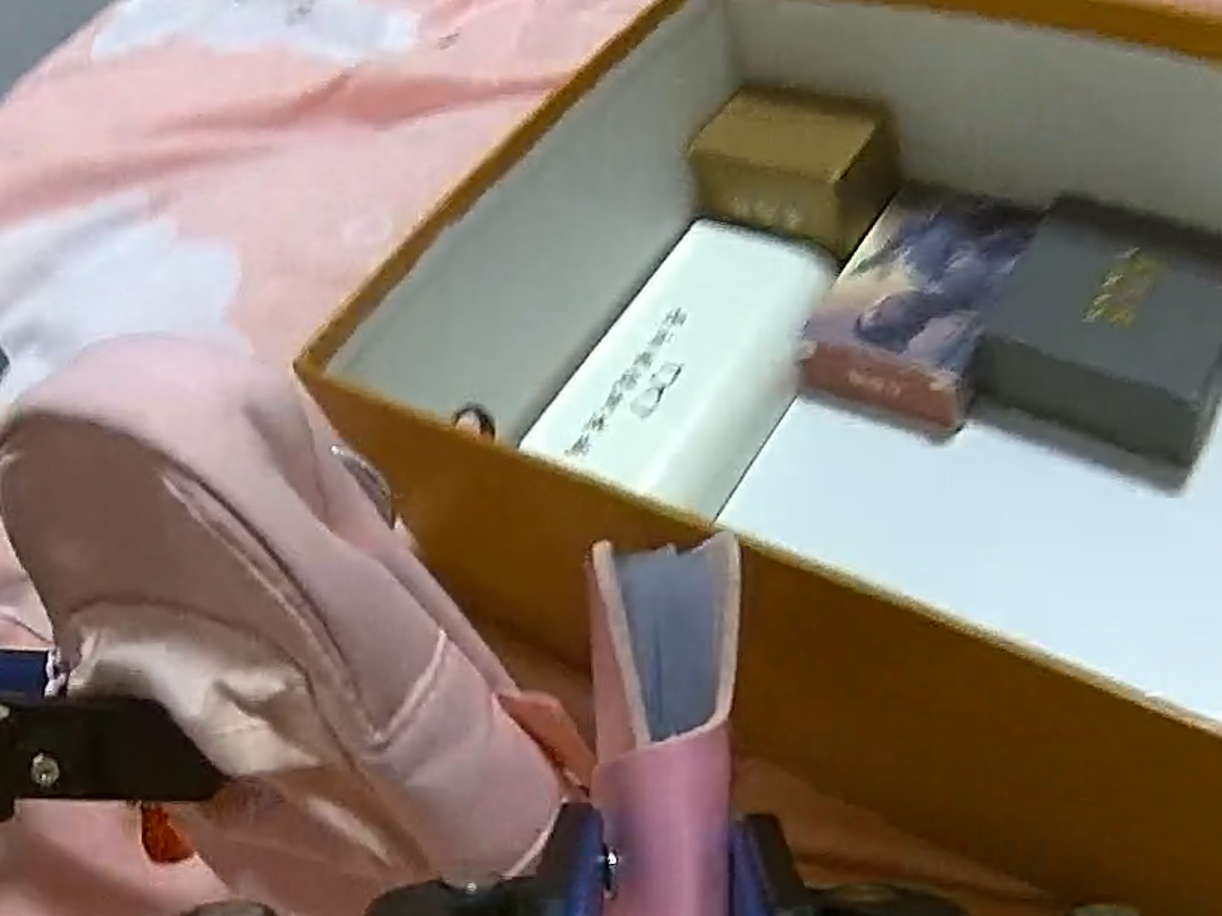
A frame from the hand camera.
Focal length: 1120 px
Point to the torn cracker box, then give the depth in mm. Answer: No torn cracker box in this image.
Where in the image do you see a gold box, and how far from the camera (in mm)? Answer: (791, 152), 355 millimetres
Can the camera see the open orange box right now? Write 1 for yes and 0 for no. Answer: 1
